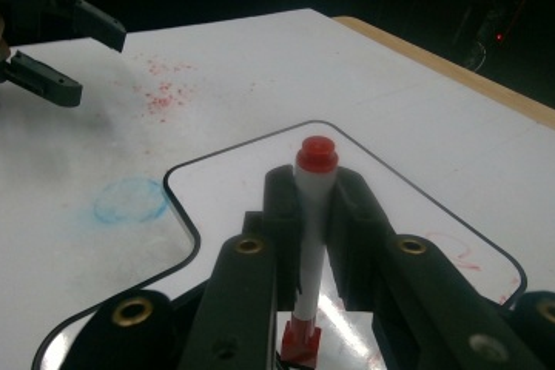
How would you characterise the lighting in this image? Rather dim, with a bright reflection near the bottom.
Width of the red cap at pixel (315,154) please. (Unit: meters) About 0.010 m across.
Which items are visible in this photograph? A marker, dark gripper fingers, a white surface with red and blue marks, and a white board with a dark edge are visible.
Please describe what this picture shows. A dark robotic gripper holds a white and red marker upright over a dark-edged white board on a white surface stained with red and blue marks, while another dark gripper is partly visible at the upper left.
